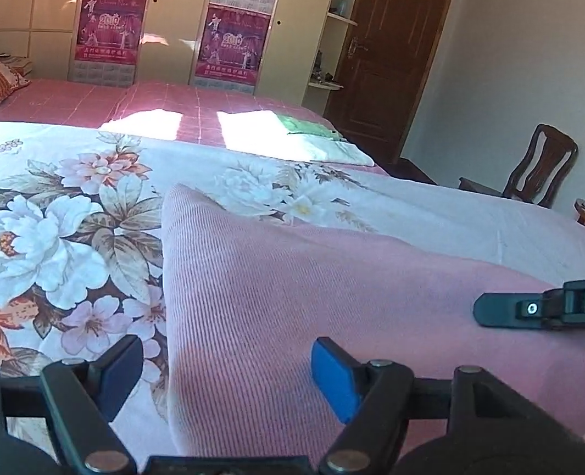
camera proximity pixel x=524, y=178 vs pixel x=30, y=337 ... pixel x=30, y=337
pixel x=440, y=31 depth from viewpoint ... 3.0 metres
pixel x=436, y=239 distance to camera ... 0.5 metres
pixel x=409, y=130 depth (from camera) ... 3.5 metres
